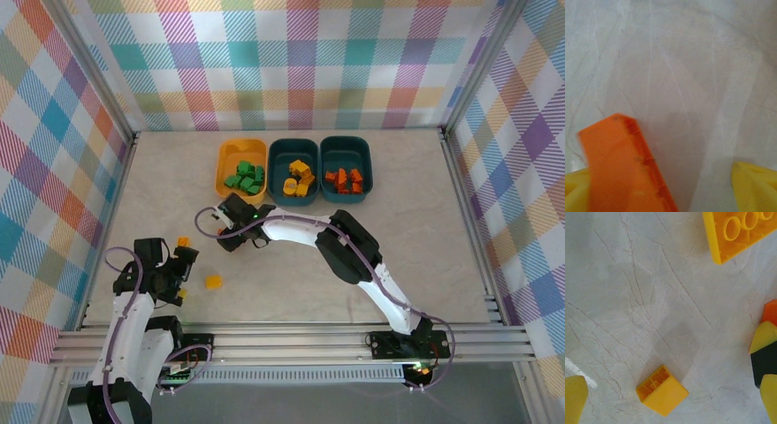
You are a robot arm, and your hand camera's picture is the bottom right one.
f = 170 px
Distance from the fingertips to the yellow brick at (x=662, y=390): 51mm.
